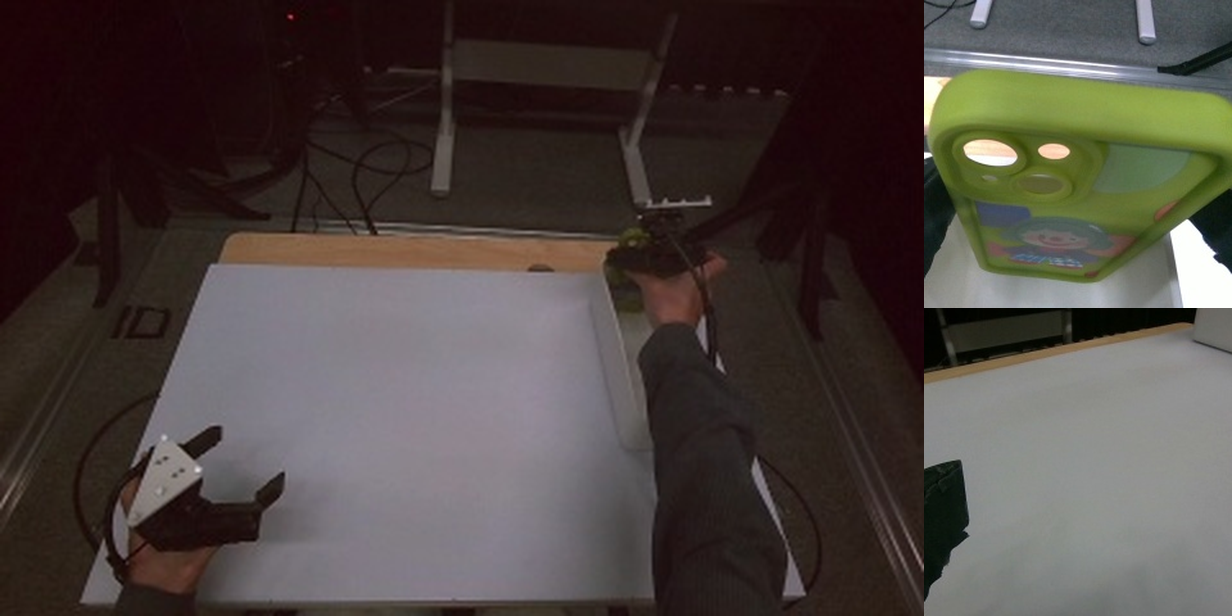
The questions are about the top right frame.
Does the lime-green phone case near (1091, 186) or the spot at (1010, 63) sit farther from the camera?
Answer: the spot at (1010, 63)
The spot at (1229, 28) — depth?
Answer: about 1403 millimeters
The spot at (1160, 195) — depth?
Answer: about 75 millimeters
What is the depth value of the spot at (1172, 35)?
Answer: about 1324 millimeters
